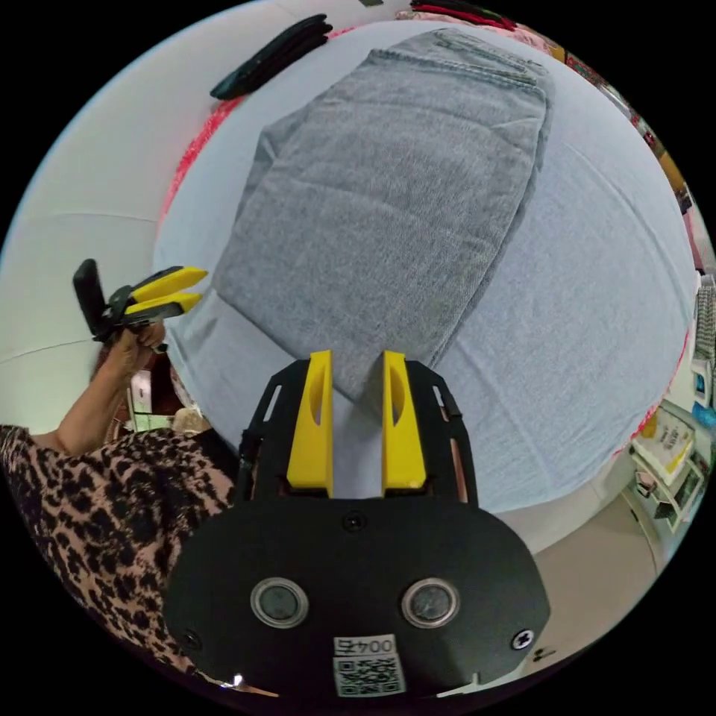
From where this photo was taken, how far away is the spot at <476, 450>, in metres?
0.177
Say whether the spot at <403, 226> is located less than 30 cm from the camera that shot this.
yes
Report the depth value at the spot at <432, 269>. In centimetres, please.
15.8
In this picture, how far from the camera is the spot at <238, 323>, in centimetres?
26.7
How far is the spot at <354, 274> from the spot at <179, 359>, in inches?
17.3
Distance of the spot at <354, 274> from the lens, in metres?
0.185
